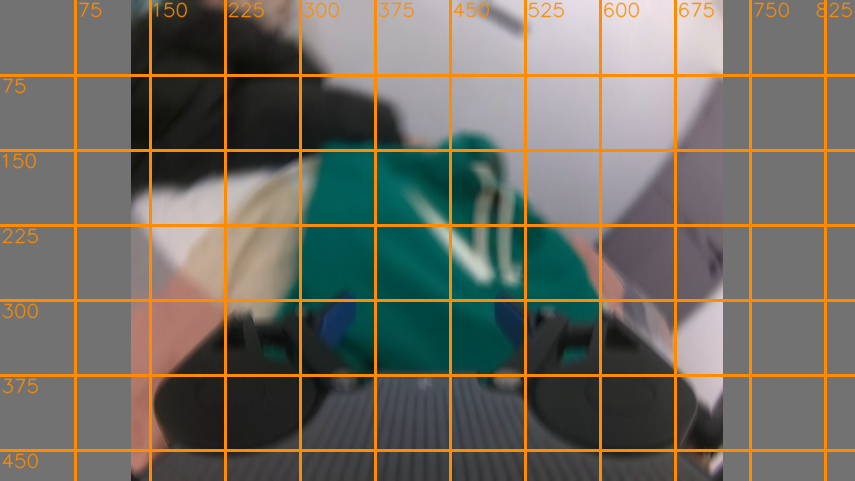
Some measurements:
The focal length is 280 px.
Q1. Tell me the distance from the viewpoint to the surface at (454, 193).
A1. 17 inches.

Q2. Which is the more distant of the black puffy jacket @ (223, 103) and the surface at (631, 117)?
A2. The surface at (631, 117).

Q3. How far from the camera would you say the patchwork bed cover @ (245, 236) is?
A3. 9 inches.

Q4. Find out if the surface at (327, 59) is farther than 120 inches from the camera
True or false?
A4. False.

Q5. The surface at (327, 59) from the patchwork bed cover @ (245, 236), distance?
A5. 61 inches.

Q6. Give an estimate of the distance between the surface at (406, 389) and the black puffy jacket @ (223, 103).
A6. 16 inches.

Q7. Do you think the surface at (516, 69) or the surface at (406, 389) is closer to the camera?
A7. The surface at (406, 389).

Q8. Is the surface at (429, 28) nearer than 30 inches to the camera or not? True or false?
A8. False.

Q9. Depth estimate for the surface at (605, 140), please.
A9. 53 inches.

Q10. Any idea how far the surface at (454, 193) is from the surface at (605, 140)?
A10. 58 inches.

